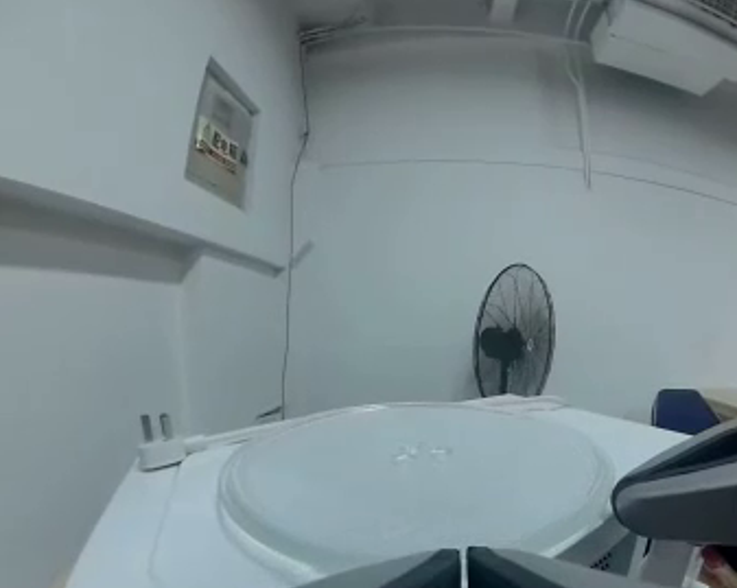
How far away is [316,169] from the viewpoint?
2098 mm

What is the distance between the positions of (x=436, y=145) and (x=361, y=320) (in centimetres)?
113.2

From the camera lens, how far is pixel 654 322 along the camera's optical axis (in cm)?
157.1

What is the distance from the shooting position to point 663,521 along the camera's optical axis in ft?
0.254

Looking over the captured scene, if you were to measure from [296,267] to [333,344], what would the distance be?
502mm

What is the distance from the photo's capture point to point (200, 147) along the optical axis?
1.348m

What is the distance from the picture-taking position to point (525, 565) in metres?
0.066

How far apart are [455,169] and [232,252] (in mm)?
1286

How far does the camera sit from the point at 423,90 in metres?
2.030

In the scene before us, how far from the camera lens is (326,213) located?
2.046m

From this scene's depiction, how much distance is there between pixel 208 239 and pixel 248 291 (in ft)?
1.273

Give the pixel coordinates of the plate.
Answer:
[416, 471]

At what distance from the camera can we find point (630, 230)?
1.676 meters

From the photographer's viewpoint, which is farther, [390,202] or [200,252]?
[390,202]

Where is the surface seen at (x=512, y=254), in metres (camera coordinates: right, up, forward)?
(0.807, 0.254, 1.804)

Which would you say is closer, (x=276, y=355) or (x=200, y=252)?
(x=200, y=252)

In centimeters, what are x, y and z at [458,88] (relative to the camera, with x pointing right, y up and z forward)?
(49.2, 132.6, 198.7)
